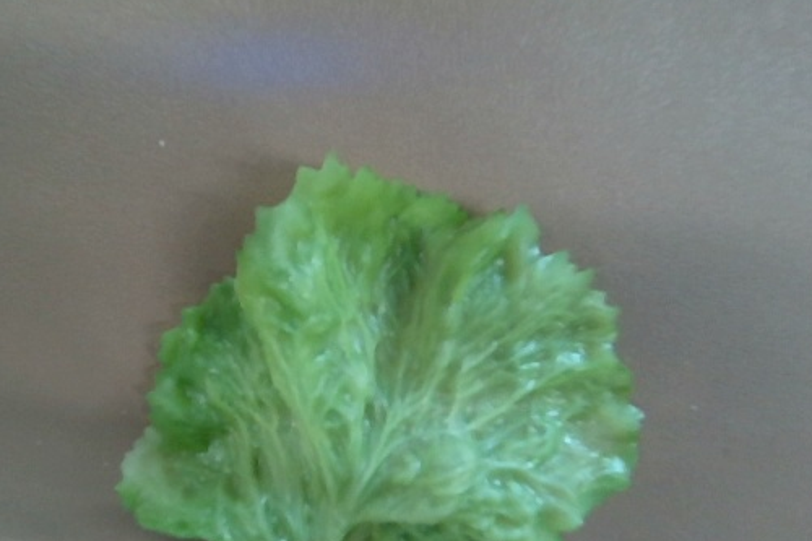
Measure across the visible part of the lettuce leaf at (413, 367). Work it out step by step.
Actual size ≈ 11.0 cm
Edge pixels: (188, 537), (563, 255)
Size in the image = √((563 - 188)² + (537 - 255)²) = 469 px
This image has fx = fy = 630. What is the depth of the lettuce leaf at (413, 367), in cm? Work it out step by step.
Depth = focal length × actual size / size in the image = 630 × 11.0 / 469 = 14.8 cm
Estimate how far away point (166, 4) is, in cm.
12.7
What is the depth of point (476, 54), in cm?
13.1
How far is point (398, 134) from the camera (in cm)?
13.7
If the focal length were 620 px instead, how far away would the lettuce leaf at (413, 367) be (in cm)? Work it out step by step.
Depth = focal length × actual size / size in the image = 620 × 11.0 / 469 = 14.5 cm
